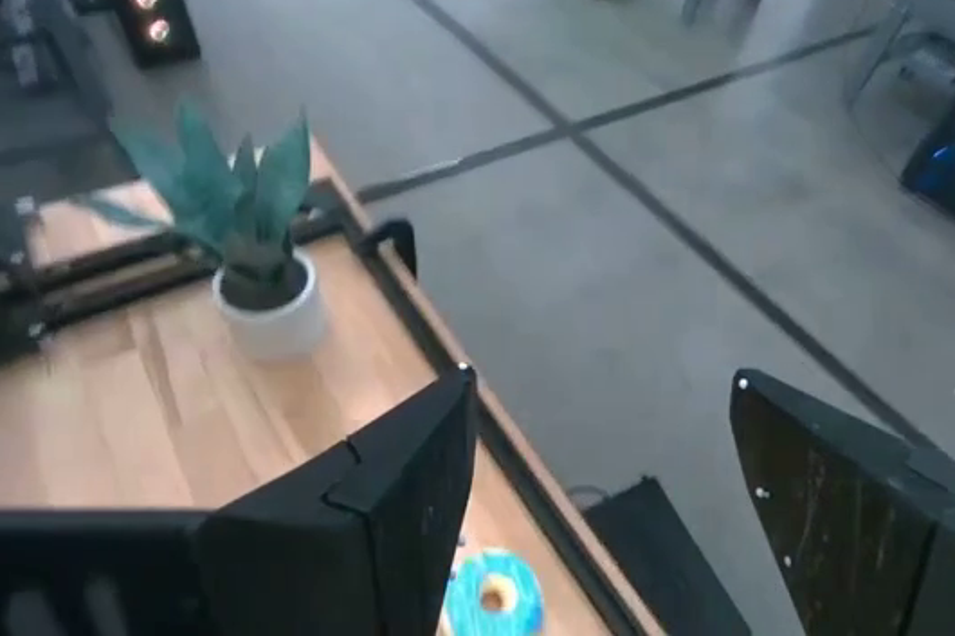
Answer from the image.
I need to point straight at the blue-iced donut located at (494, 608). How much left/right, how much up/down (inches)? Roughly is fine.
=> 2in to the left and 13in down should do it.
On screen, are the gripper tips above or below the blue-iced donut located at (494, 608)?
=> In the photo, the gripper tips are above the blue-iced donut located at (494, 608).
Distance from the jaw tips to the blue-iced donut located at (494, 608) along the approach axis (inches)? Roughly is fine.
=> 10in.
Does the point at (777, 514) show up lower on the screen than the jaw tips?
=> Yes.
